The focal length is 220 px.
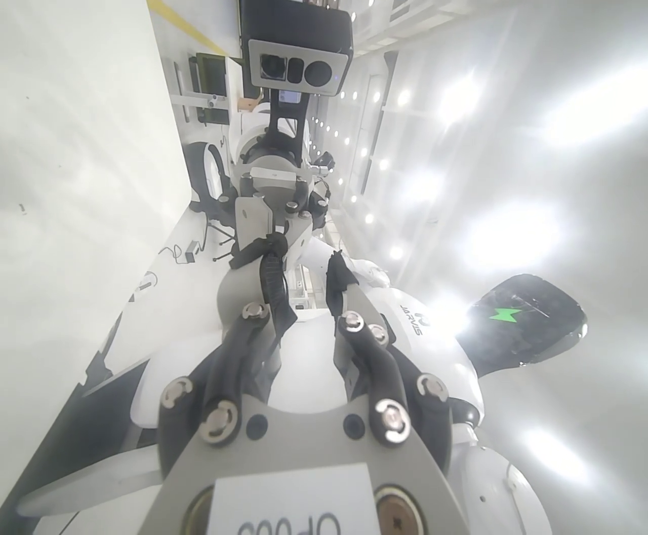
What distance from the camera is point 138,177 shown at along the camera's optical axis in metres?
0.453

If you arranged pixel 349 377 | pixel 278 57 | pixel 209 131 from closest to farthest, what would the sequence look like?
pixel 349 377
pixel 278 57
pixel 209 131

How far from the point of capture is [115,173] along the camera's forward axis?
0.384 m

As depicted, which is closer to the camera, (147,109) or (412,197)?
(147,109)

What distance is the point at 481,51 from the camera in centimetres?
384.2

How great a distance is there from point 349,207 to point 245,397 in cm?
747.3

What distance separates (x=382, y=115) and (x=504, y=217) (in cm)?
398.6

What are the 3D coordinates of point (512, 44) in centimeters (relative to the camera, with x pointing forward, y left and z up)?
(347.9, -309.2, 340.9)

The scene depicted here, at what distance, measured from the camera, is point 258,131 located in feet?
0.747

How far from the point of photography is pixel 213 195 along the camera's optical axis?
2.354 metres

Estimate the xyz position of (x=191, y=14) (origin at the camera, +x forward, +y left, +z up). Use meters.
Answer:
(2.442, 1.305, 2.714)

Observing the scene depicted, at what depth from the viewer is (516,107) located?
11.440ft

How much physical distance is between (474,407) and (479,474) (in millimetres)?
107

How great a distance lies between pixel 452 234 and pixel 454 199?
0.684m

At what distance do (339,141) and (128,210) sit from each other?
24.100 feet

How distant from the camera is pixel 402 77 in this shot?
5.216 m

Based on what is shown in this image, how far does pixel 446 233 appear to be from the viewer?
15.348 ft

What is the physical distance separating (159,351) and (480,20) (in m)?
6.322

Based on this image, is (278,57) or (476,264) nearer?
(278,57)

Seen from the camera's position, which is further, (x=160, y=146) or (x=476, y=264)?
(x=476, y=264)

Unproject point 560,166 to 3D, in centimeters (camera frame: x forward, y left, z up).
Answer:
(317.2, -350.1, 139.1)

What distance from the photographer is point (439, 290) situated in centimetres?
498.7

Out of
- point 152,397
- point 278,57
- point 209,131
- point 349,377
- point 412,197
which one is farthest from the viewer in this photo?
point 412,197
